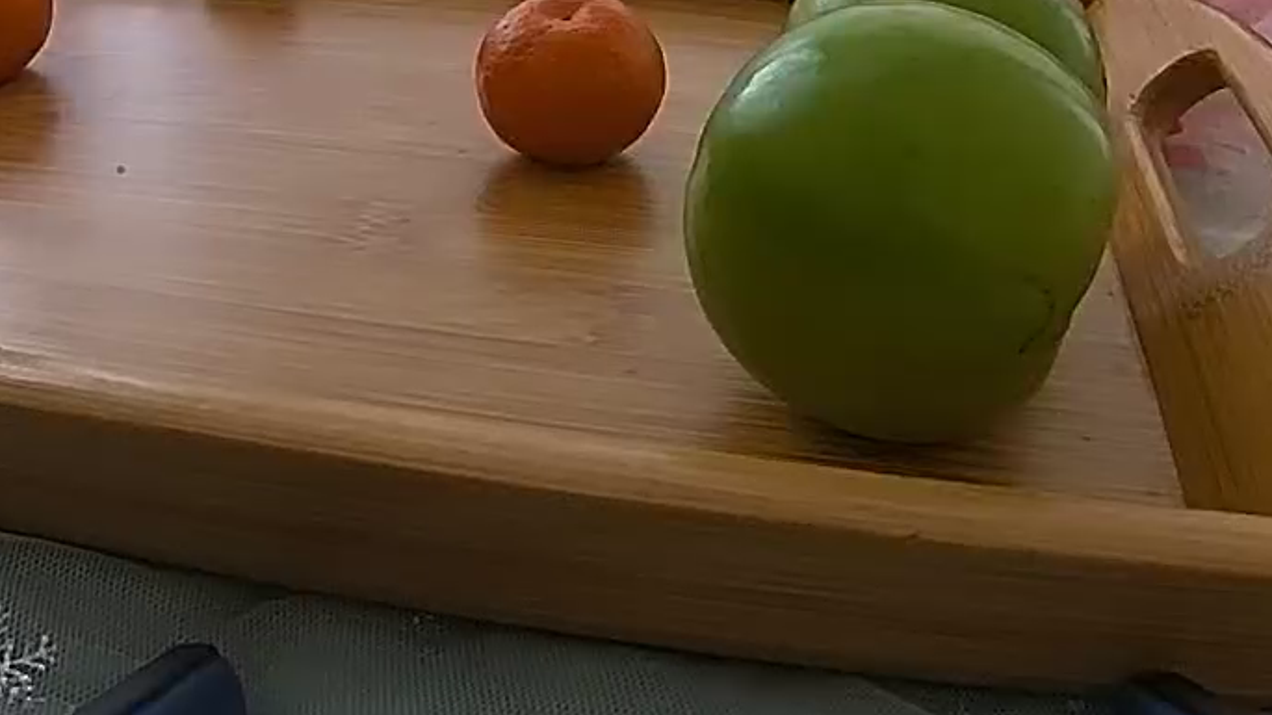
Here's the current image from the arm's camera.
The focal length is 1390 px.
Input: Which way should the camera turn, left or right, for the wooden tray seen at [227, 292] to leave the frame before whatever is at the centre of the current view does?
Output: right
Input: If this photo were rotated 90 degrees clockwise, would the wooden tray seen at [227, 292] end up nearer the top or bottom?
Output: top
